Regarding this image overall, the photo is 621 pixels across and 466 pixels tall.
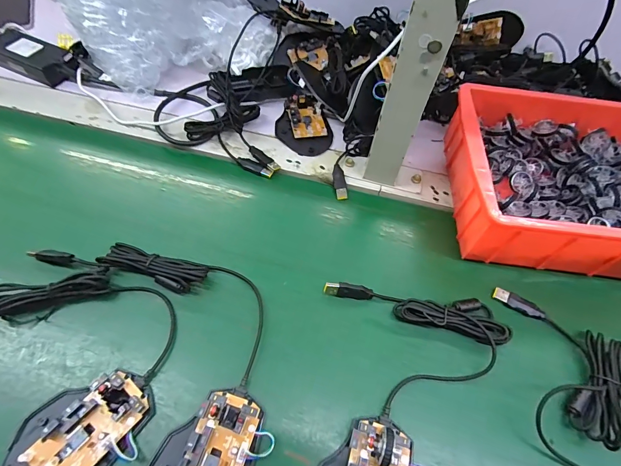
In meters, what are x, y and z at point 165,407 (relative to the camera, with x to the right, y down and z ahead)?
(-0.119, 0.142, 0.280)

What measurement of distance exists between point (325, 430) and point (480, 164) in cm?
27.7

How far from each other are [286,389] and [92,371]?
16.5 centimetres

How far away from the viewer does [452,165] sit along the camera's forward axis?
0.417 m

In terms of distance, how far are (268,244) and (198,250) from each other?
0.245 ft

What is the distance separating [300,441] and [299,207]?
0.231 m

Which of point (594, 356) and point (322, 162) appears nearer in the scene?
point (594, 356)

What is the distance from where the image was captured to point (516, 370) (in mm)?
313

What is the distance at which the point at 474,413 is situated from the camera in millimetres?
291

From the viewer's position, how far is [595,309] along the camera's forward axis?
350mm

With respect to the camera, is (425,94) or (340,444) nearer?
(340,444)

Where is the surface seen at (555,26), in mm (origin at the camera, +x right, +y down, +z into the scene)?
(356, -300, 490)

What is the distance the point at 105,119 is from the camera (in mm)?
441

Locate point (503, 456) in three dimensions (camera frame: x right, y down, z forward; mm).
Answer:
(154, 178, 274)

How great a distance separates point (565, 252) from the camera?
0.335 m

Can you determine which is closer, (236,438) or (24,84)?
(236,438)

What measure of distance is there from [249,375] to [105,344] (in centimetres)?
13.1

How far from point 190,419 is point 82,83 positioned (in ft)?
1.461

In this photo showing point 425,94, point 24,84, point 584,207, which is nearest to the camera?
point 425,94

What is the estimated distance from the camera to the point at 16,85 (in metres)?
0.497

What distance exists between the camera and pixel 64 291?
1.016 feet

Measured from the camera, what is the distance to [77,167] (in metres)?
0.400

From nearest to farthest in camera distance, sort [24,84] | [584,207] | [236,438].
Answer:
[236,438], [584,207], [24,84]
